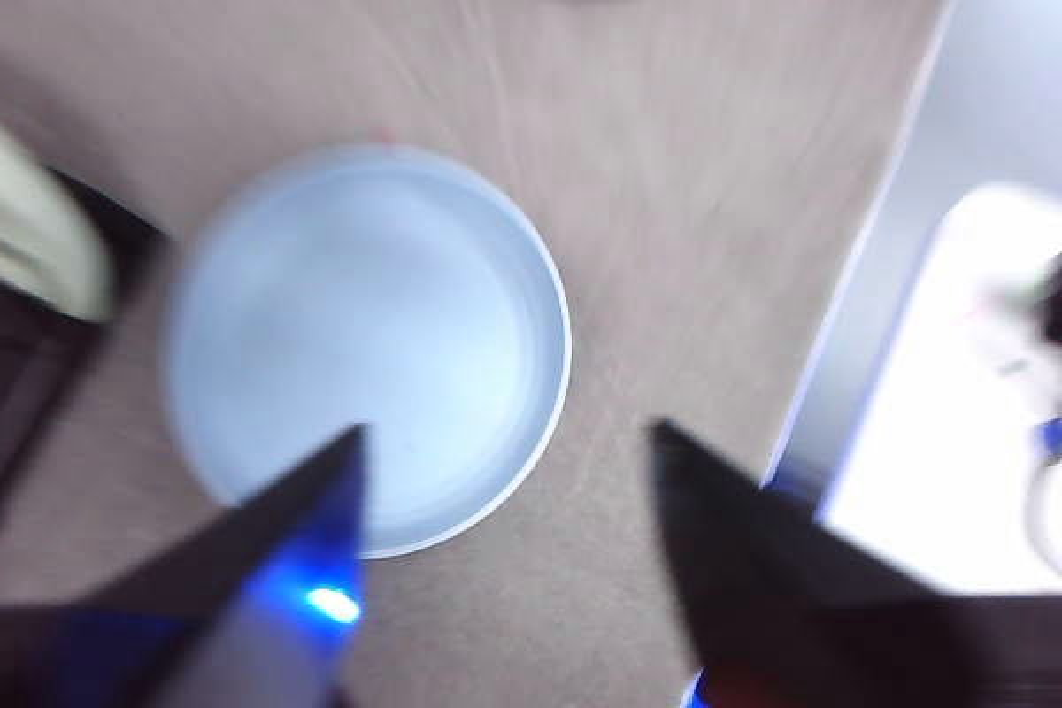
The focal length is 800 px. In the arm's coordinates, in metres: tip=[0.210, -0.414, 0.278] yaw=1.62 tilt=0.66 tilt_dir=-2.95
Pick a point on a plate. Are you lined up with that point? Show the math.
Plate: pixel (376, 287)
Going straight down, the gripper lands at: (575, 512)
Offset right in the picture ≈ -0.100 m
Offset up in the picture ≈ 0.113 m
Picture right, in the arm's axes = (cos(yaw), sin(yaw)) = (cos(1.62), sin(1.62)) = (-0.049, 0.999)
Picture up, in the arm's axes = (-sin(yaw), cos(yaw)) = (-0.999, -0.049)
Move = offset right × picture right + offset up × picture up = -0.100 × (-0.049, 0.999) + 0.113 × (-0.999, -0.049) = (-0.108, -0.105) m
Target = tip + move = (0.210, -0.414) + (-0.108, -0.105) = (0.102, -0.519) m
Length of the move = √((-0.108)² + (-0.105)²) = 0.151 m
Lined up (within 0.02 m)? 0.151 ≥ 0.02, so no
